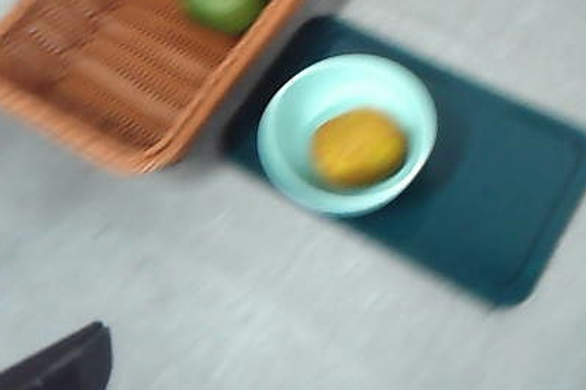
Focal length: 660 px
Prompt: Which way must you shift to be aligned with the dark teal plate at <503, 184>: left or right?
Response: right

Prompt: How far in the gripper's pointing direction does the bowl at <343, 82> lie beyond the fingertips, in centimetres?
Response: 39.2

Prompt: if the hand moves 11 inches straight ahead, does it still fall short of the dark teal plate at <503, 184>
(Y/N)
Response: Y.

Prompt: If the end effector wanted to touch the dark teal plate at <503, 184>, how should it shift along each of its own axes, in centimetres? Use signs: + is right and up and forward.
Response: 11.4, -11.0, 36.3

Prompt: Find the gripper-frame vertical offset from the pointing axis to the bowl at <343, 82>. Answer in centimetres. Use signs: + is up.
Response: -3.9

